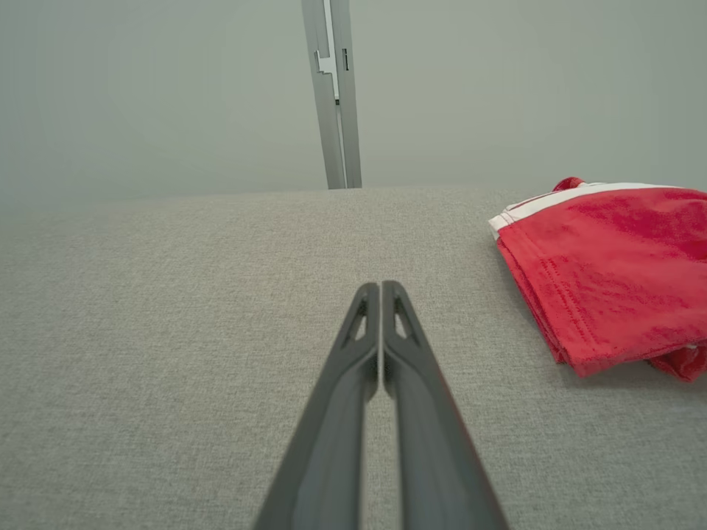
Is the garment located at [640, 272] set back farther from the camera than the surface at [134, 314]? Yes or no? No.
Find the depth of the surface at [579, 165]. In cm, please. 71.1 centimetres.
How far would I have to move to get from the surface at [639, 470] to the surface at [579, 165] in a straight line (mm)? 701 millimetres.
